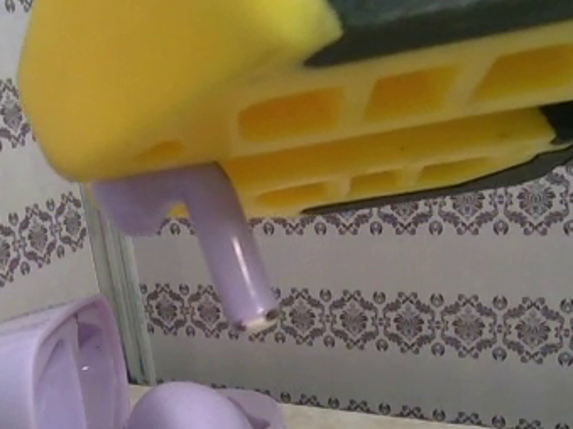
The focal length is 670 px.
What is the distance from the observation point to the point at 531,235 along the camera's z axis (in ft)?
2.124

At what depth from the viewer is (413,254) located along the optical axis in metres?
0.692

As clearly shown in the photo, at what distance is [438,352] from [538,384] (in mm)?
99

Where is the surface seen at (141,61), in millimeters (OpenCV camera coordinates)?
(-13, -14, 61)

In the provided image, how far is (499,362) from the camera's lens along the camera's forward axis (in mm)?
689

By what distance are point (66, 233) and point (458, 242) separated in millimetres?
433

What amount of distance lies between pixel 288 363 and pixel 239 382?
7.6cm

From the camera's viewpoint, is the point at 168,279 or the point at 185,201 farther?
the point at 168,279

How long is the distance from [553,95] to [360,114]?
0.065ft

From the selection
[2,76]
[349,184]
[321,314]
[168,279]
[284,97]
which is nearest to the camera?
[284,97]

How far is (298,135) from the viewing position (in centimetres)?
7.1

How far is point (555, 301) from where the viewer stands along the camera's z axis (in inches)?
25.75

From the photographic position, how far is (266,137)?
0.070 m

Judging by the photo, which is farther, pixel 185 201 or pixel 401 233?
pixel 401 233

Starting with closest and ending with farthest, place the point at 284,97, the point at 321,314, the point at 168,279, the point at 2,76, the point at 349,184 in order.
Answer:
the point at 284,97
the point at 349,184
the point at 2,76
the point at 321,314
the point at 168,279

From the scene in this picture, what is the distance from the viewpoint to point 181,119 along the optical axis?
0.198 feet

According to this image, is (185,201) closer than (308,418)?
Yes

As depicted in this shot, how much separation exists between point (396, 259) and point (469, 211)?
0.087 metres

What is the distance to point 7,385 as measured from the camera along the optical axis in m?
0.058

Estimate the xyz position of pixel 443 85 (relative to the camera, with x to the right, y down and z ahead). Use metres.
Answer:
(0.014, -0.012, 0.064)

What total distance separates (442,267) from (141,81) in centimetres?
65.0

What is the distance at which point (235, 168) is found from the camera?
8.1cm

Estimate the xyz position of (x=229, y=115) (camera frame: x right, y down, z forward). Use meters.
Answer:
(-0.005, -0.009, 0.062)
